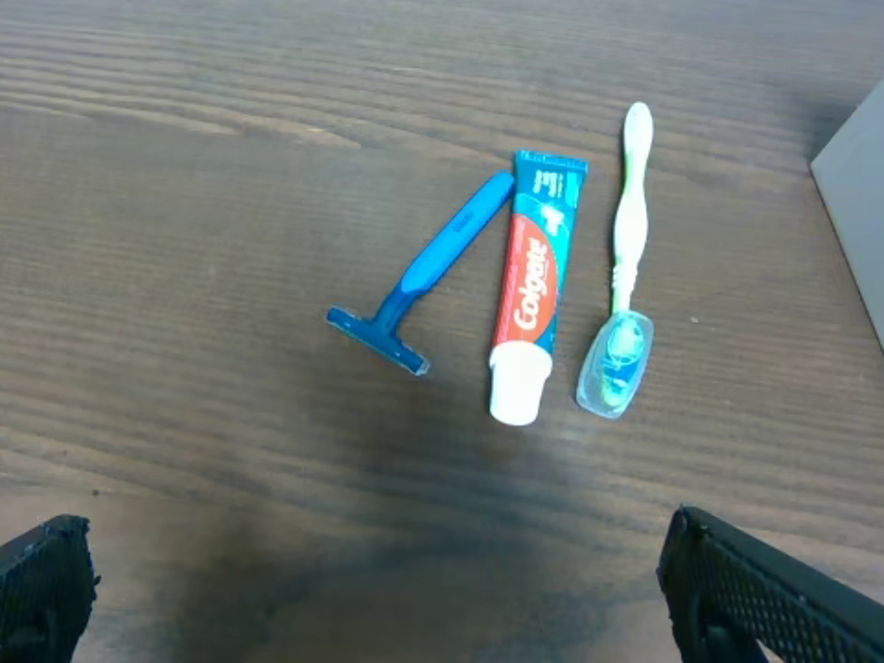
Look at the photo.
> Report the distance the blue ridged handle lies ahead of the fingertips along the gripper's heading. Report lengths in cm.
15.7 cm
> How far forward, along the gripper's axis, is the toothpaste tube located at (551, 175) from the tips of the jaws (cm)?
20.4 cm
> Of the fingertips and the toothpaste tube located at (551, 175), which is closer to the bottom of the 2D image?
the fingertips
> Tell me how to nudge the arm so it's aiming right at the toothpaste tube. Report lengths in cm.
right: 8.5 cm; up: 1.7 cm
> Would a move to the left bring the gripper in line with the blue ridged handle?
no
